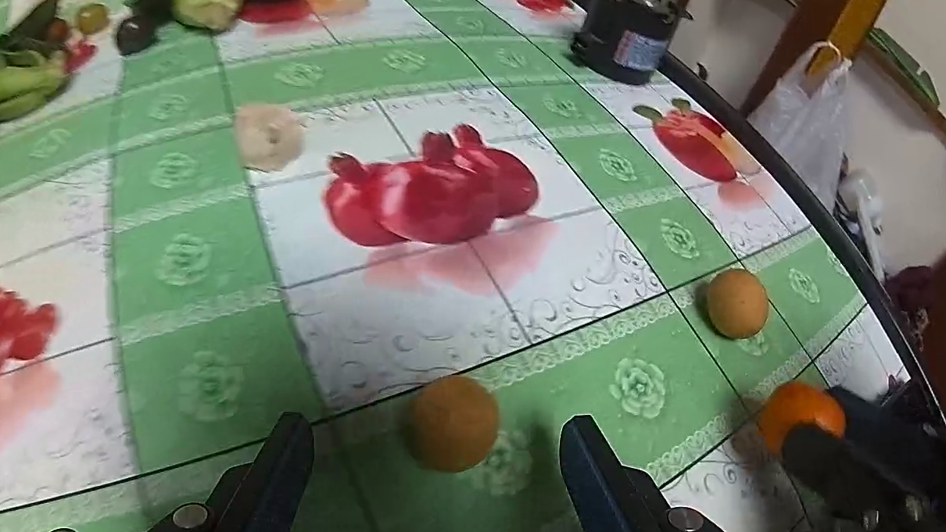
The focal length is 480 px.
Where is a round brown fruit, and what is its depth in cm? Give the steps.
Pixel: (451, 413)
Opposite edges: (453, 375), (453, 472)
Size in pixels = 472 − 375 = 97 px
Real size ≈ 2.6 cm
Depth = focal length × real size ÷ size in pixels = 480 × 2.6 ÷ 97 = 12.9 cm
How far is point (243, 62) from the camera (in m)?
0.22
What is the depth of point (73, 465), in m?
0.11
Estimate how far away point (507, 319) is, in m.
0.16
